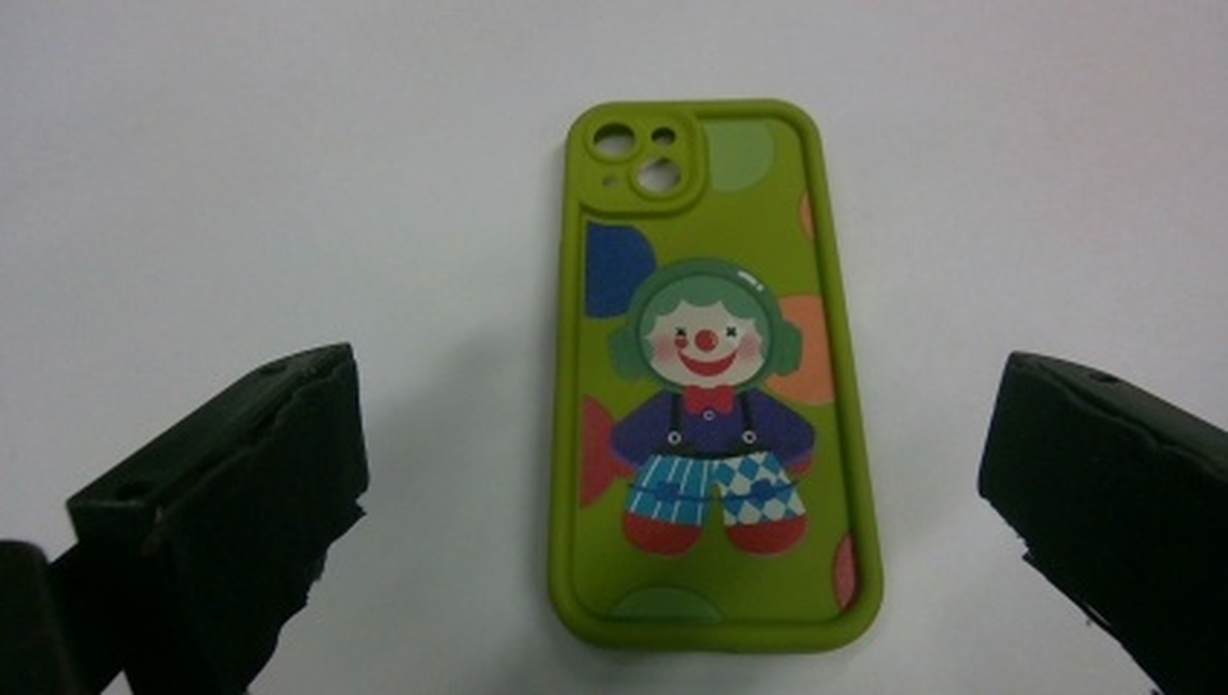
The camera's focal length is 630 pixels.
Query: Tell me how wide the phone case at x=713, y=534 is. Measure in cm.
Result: 7.4 cm
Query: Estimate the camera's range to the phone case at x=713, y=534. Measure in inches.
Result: 5.7 in
